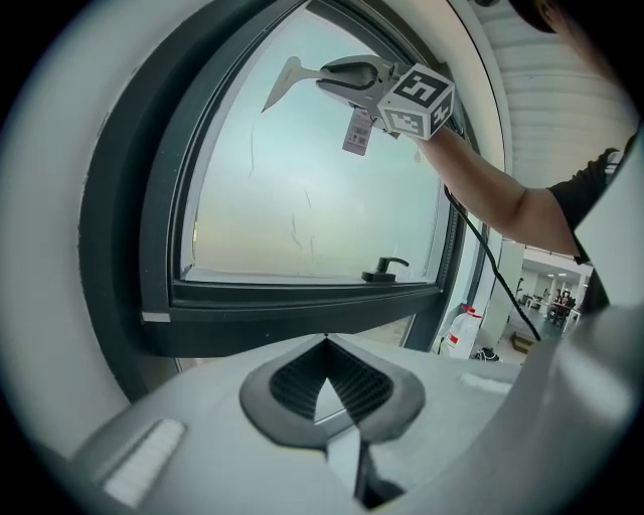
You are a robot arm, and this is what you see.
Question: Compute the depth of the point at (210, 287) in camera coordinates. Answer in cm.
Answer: 15.4 cm

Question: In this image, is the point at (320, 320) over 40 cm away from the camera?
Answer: no

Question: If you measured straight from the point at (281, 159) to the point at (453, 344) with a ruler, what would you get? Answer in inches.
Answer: 69.1 in

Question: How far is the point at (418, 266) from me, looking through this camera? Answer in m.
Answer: 0.543 m

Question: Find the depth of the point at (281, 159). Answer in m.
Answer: 0.221 m

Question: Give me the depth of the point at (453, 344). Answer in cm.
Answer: 101.9 cm

